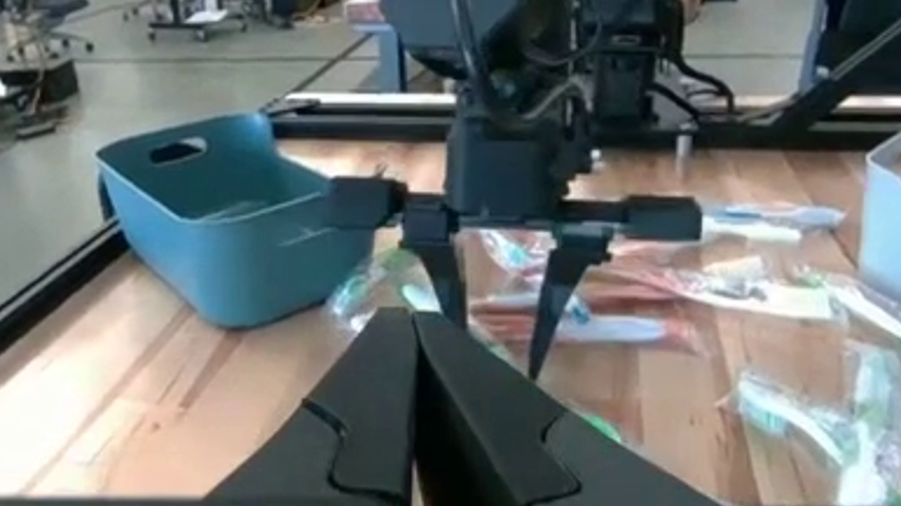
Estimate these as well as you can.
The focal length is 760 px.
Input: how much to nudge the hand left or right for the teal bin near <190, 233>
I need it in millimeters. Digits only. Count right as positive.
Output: -101
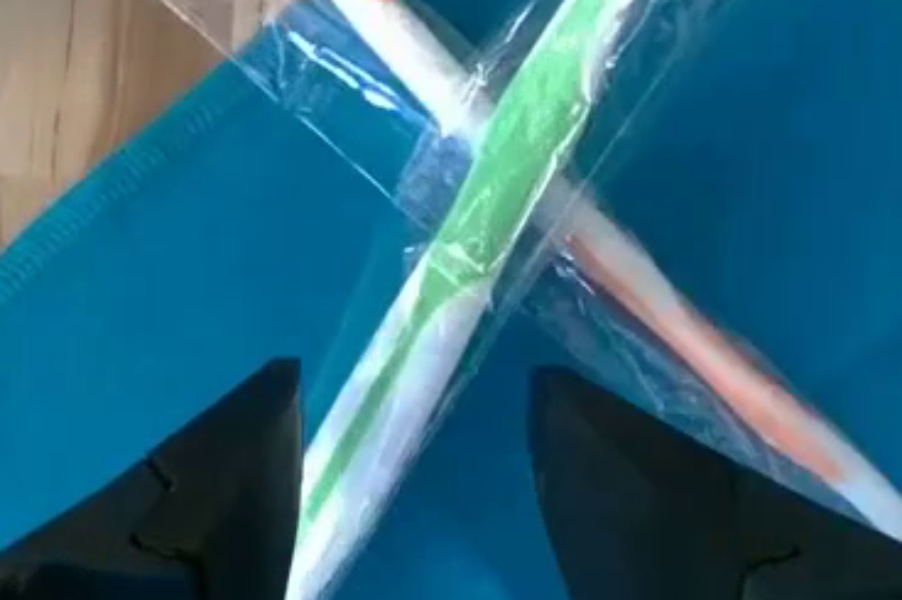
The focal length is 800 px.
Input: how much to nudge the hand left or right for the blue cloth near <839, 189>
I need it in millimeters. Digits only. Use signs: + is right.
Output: +68
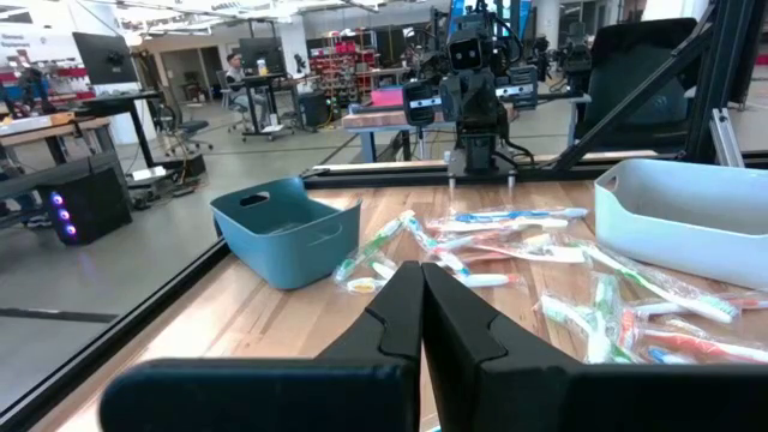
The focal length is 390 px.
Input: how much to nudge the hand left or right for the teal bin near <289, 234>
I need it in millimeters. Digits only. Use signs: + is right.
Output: -116
